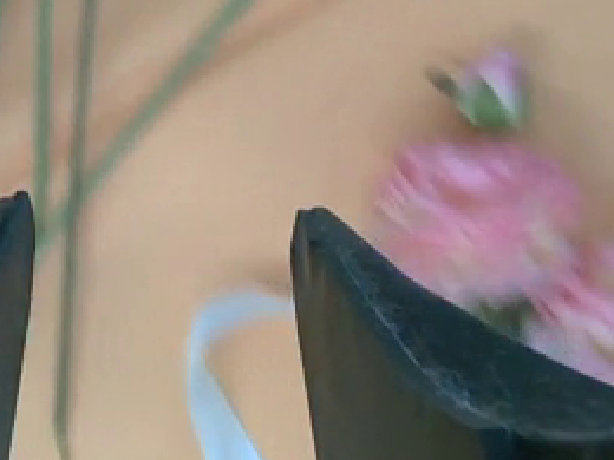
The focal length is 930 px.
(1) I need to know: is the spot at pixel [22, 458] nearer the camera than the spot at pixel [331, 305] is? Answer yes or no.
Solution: no
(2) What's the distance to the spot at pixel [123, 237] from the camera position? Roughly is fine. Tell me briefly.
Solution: 39 centimeters from the camera.
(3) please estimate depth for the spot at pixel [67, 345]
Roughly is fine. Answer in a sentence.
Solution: It's roughly 39 centimeters from the lens.
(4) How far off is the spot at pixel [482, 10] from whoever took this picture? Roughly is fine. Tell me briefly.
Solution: Maybe 39 centimeters.
